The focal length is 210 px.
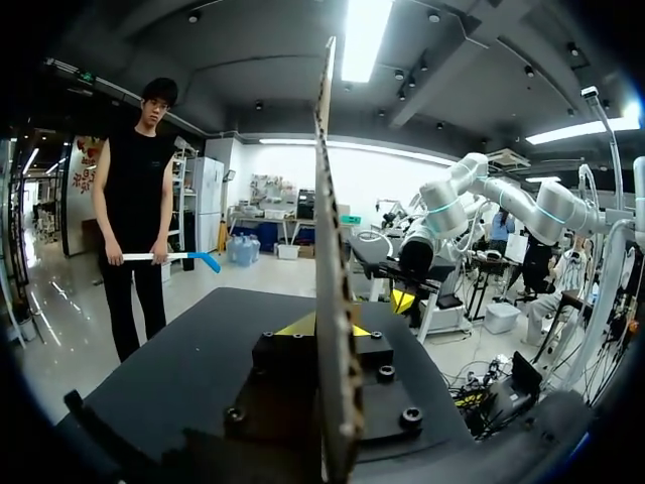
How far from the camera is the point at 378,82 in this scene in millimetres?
2904

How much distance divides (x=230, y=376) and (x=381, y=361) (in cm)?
39.7

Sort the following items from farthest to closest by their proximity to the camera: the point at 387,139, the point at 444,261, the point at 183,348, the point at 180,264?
1. the point at 387,139
2. the point at 180,264
3. the point at 444,261
4. the point at 183,348

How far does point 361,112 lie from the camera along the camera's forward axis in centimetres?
421.3

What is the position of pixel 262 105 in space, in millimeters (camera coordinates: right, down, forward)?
(-1408, -2995, 4037)

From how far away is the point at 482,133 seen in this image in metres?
3.667

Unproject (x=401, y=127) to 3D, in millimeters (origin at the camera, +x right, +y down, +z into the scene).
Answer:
(1788, -2535, 4241)

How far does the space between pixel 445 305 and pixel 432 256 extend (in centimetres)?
161.1

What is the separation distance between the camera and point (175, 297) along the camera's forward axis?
1.940 meters

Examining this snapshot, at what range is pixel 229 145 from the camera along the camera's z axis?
166.88 inches

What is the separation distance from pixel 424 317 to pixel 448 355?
1.469ft

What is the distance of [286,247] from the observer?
13.279 feet

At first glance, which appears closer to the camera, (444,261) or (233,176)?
(444,261)

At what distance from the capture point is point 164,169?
78.5 cm

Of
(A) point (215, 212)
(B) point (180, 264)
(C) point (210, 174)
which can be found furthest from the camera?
(A) point (215, 212)

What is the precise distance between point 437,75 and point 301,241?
389.2cm

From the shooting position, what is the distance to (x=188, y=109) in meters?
3.056

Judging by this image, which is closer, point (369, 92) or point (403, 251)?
point (403, 251)

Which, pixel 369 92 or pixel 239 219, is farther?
pixel 239 219

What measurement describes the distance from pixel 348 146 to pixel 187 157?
3.505 metres

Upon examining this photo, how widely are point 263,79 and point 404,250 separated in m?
4.075

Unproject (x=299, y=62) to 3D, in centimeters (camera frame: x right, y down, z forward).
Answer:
(-38.8, -276.2, 250.7)

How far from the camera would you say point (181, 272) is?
2.707m
